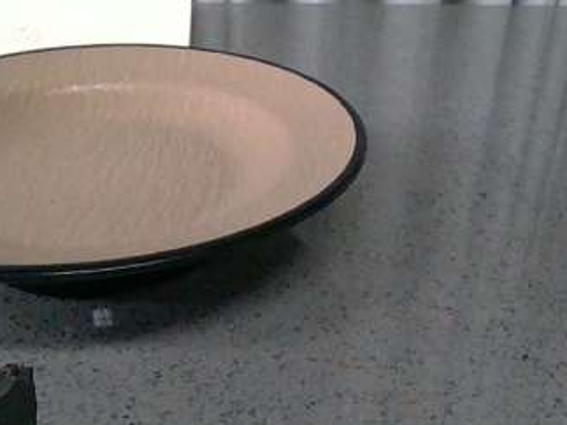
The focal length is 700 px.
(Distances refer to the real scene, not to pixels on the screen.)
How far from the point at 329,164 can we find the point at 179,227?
62 millimetres

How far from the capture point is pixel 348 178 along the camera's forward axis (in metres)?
0.25

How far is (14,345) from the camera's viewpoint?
0.773 feet

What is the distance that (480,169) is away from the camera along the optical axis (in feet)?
1.24

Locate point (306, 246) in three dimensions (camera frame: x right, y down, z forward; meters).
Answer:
(0.009, 0.015, 0.301)

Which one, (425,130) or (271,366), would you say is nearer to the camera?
(271,366)

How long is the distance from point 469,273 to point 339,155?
0.243ft

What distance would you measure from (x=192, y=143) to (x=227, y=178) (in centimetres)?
3.9

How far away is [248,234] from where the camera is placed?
21.7 cm

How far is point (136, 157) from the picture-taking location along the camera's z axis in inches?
12.78

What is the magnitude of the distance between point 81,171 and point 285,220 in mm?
130

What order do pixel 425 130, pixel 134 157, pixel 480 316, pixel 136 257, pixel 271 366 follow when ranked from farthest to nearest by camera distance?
pixel 425 130
pixel 134 157
pixel 480 316
pixel 271 366
pixel 136 257

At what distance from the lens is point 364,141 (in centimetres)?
28.1

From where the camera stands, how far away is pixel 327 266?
28.9cm

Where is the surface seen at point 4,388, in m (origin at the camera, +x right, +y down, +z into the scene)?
(-0.037, 0.023, 0.090)

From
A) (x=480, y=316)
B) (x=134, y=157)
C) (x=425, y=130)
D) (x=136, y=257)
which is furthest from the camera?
(x=425, y=130)

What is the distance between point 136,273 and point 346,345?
0.08m

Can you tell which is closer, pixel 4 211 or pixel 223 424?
pixel 223 424

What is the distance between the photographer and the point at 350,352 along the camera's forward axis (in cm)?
24.2

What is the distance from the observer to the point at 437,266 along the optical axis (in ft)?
0.96

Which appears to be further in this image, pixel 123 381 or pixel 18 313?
pixel 18 313

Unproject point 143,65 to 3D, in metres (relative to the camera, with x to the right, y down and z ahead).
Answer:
(-0.074, -0.077, 0.366)

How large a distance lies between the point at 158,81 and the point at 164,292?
5.43 inches
